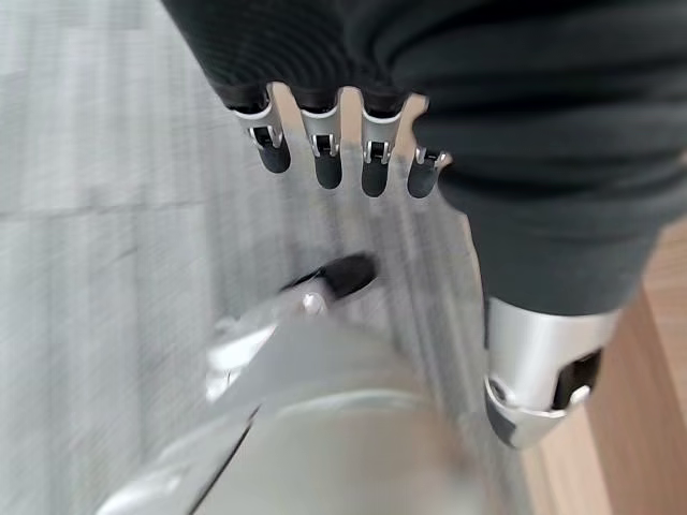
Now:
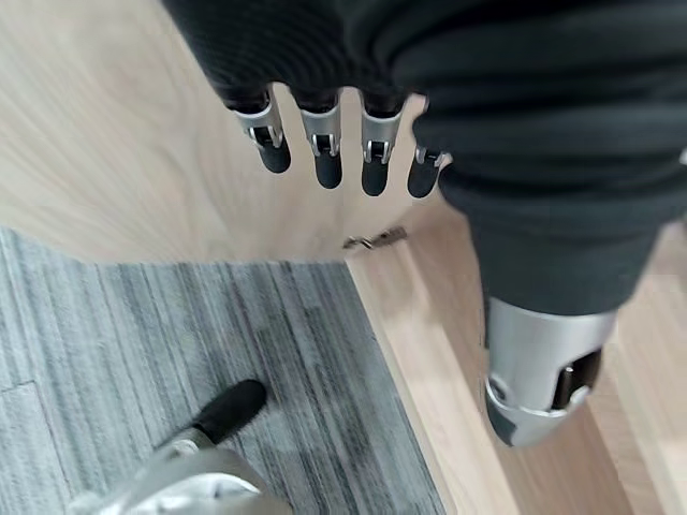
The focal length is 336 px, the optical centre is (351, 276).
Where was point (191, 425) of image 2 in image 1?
[315, 271]
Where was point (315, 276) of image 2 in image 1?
hidden
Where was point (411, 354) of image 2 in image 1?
hidden
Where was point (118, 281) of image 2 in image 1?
hidden
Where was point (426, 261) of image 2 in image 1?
hidden
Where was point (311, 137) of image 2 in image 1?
on the gripper
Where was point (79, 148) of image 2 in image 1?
out of view
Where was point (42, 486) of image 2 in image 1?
[189, 288]
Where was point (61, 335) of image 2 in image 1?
[225, 176]
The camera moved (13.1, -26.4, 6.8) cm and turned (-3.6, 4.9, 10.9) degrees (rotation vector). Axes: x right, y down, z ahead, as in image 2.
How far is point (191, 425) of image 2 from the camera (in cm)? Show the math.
Same point in image 1: (315, 271)
Lens distortion: small
With the camera's turn undone = (315, 271) rotated by (3.6, -4.9, -10.9) degrees = (283, 260)
Disparity in y = 260 - 425 = -165 px
Pixels from centre = 260 - 276 = -16 px
Depth = (focal length * move down - pixels from centre * move ahead) / disparity = (336 * (-26.4) - (-16) * 6.8) / (-165) = (-8870.4 - (-108.8)) / (-165) = -8761.6 / (-165) = 53.1 cm
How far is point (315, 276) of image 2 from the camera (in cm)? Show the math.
Same point in image 1: hidden, so can't triangulate
Estimated depth ≈ 66.2 cm
